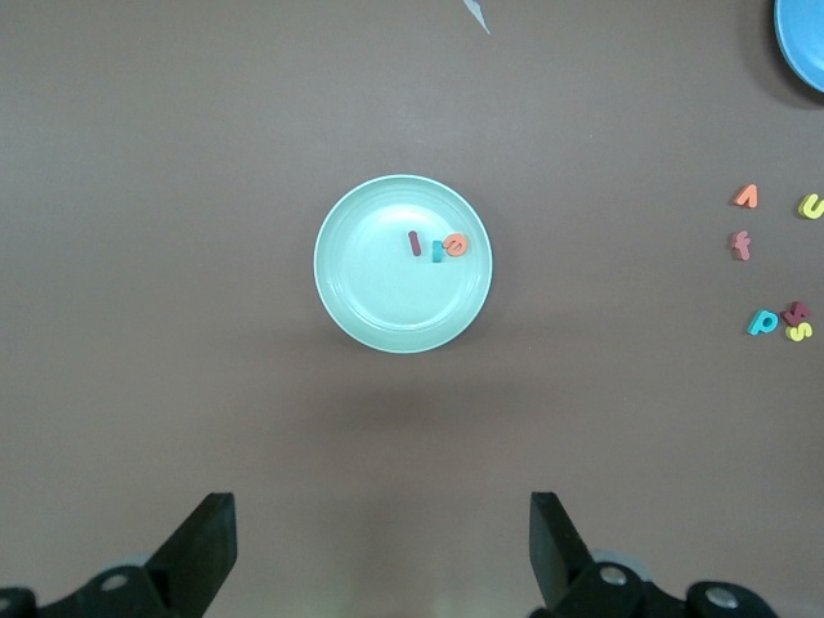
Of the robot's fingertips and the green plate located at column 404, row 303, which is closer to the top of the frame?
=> the green plate located at column 404, row 303
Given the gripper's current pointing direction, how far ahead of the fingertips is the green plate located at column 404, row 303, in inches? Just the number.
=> 16
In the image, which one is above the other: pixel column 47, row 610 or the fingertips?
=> the fingertips
